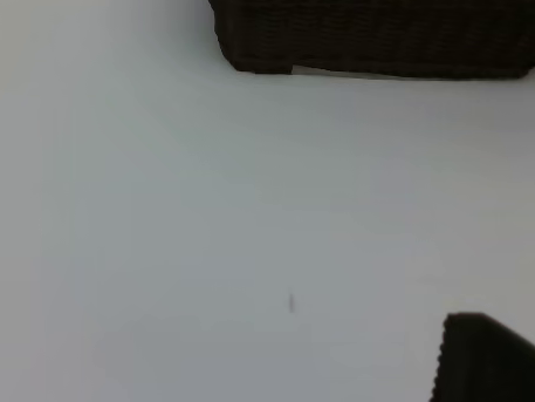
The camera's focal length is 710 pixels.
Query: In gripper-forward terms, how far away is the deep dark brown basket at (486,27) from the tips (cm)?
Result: The deep dark brown basket at (486,27): 38.1 cm.
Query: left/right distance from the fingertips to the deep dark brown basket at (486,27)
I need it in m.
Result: Best guess: 0.202 m to the right.
